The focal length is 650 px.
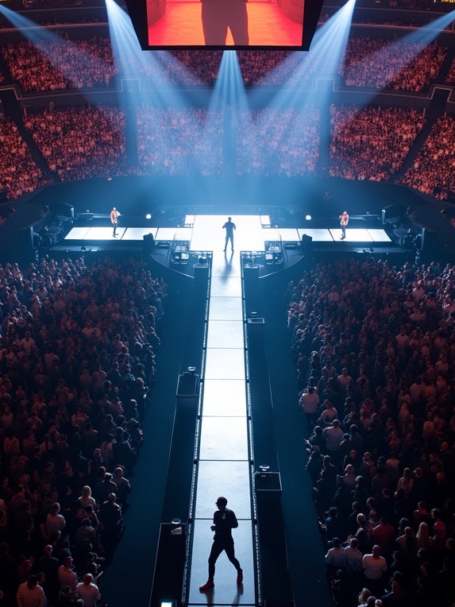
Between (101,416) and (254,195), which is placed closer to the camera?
(101,416)

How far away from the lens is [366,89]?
99.2 ft

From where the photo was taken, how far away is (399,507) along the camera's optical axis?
9.81 m

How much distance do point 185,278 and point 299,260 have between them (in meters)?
3.73

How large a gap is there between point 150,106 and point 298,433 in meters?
22.0

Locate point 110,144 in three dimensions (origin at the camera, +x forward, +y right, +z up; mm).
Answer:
(30468, -5397, 7353)

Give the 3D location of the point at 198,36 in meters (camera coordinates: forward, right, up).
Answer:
(12.12, -0.52, 4.87)

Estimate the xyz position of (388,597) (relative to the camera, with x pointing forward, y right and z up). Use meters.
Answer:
(8.15, 2.03, -3.69)

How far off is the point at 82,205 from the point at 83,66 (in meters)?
8.70

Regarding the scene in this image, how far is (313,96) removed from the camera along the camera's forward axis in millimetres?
30952

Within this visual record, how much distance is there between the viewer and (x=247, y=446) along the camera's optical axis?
493 inches

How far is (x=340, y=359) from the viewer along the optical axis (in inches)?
533

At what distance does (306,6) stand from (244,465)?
26.1 feet

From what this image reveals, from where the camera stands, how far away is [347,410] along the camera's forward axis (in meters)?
12.0

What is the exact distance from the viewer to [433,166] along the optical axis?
2768 cm

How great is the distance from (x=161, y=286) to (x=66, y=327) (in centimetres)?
438

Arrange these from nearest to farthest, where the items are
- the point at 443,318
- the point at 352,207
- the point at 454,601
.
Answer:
the point at 454,601 < the point at 443,318 < the point at 352,207

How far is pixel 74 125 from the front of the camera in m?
30.4

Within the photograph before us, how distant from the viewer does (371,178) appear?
28.8m

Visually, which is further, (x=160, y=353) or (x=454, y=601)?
(x=160, y=353)

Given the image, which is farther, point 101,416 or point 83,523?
point 101,416

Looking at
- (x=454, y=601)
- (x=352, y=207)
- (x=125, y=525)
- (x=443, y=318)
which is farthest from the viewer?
(x=352, y=207)

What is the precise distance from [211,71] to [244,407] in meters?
22.2
